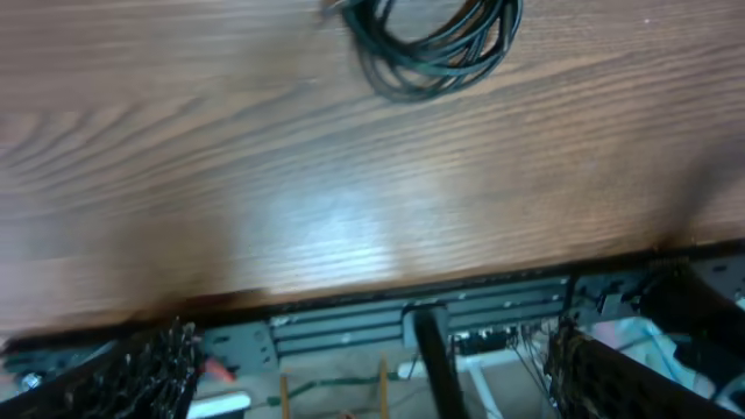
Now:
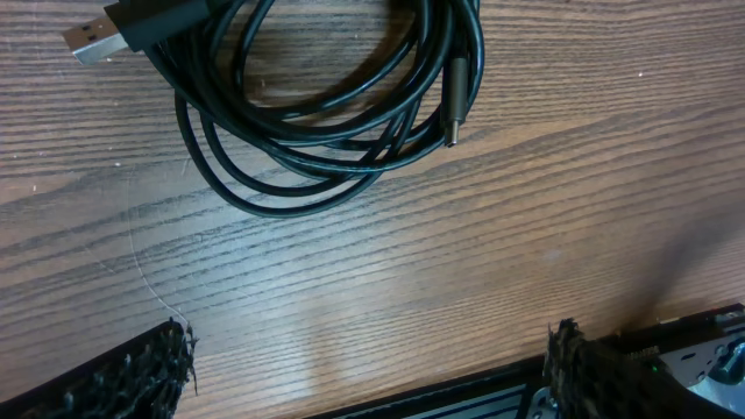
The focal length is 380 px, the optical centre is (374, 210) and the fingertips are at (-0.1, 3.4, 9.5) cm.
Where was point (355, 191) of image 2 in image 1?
[450, 88]
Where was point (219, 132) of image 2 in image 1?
[375, 60]
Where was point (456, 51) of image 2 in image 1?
[507, 1]
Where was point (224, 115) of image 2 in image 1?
[385, 44]
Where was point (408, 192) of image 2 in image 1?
[477, 107]
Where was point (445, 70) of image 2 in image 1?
[500, 16]
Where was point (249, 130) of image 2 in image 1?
[395, 51]
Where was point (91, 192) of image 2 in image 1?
[296, 98]
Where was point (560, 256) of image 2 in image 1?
[595, 168]
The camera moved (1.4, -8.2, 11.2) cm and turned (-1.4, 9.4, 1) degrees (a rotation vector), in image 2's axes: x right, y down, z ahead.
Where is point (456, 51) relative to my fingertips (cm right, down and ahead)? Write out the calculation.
Same point in image 1: (507, 1)
Lens distortion: small
With the camera's turn undone = (507, 1) rotated by (1.4, -9.4, -1) degrees = (438, -4)
Disparity in y = -4 - 51 = -55 px
Pixels from centre = -4 - 210 = -214 px
Depth = (focal length × move down - pixels from centre × move ahead) / disparity = (380 × (-8.2) - (-214) × 11.2) / (-55) = (-3116 - (-2396.8)) / (-55) = -719.2 / (-55) = 13.1 cm
Right of the camera = (x - centre x) × depth / focal length = (456 - 374) × 13.1 / 380 = 2.8 cm
Down from the camera = (y - centre y) × depth / focal length = (51 - 210) × 13.1 / 380 = -5.5 cm
From the fingertips = (right, down, depth) - fingertips = (2.8, -5.5, 13.1) - (-0.1, 3.4, 9.5) = (2.9, -8.9, 3.6) cm
Would closing now pinch that exact spot? no
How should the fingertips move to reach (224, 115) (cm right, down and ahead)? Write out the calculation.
Same point in image 1: (385, 44)
Lens distortion: small
With the camera's turn undone = (385, 44) rotated by (1.4, -9.4, -1) degrees = (319, 32)
Disparity in x = 319 - 224 = 95 px
Pixels from centre = 319 - 374 = -55 px
Depth = (focal length × move right - pixels from centre × move ahead) / disparity = (380 × 1.4 - (-55) × 11.2) / 95 = (532 - (-616)) / 95 = 1148 / 95 = 12.1 cm
Right of the camera = (x - centre x) × depth / focal length = (224 - 374) × 12.1 / 380 = -4.8 cm
Down from the camera = (y - centre y) × depth / focal length = (115 - 210) × 12.1 / 380 = -3.0 cm
From the fingertips = (right, down, depth) - fingertips = (-4.8, -3.0, 12.1) - (-0.1, 3.4, 9.5) = (-4.7, -6.4, 2.6) cm
Would closing now pinch that exact spot? no
